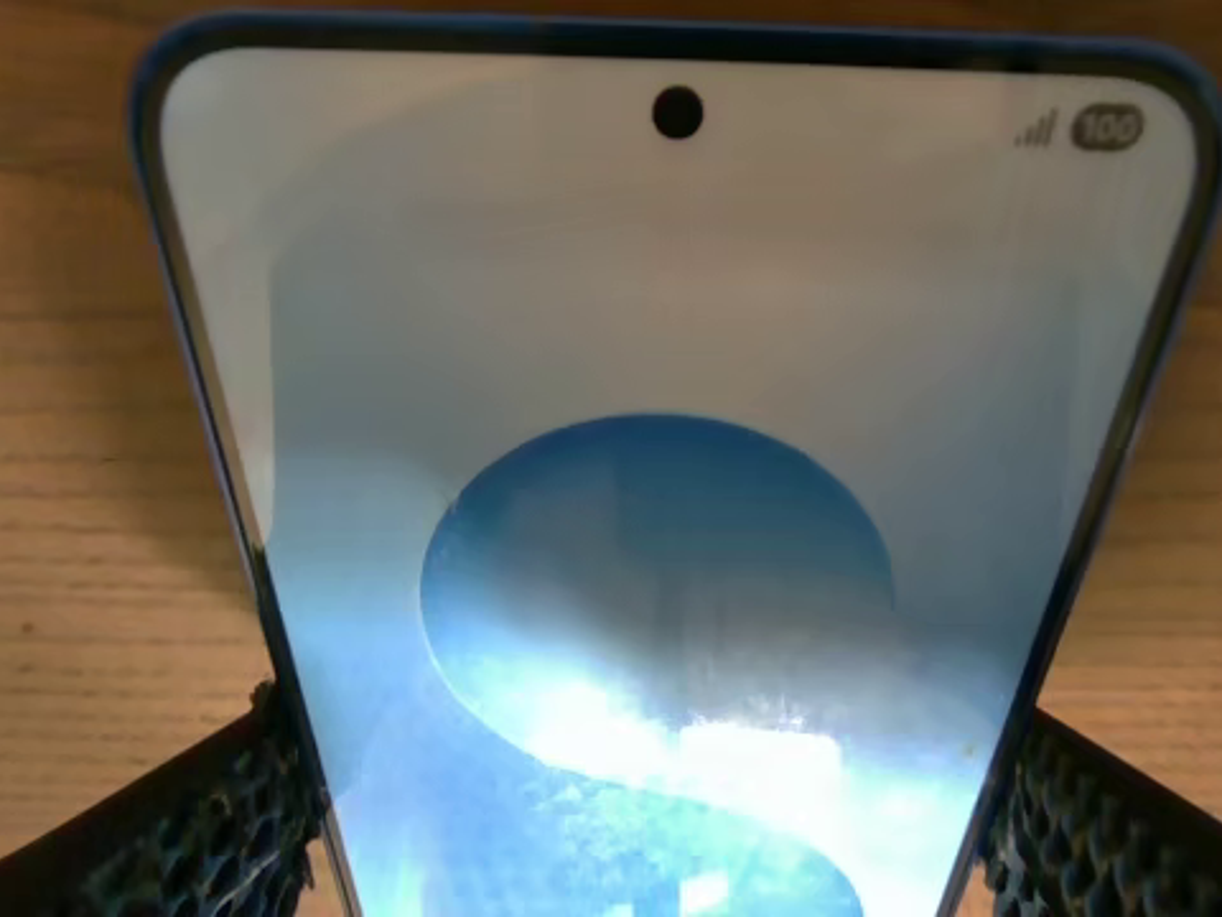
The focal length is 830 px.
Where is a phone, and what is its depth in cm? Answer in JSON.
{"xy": [678, 306], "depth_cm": 7.0}
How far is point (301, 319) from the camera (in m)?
0.070
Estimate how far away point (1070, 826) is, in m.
0.077
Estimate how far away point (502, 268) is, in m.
0.068
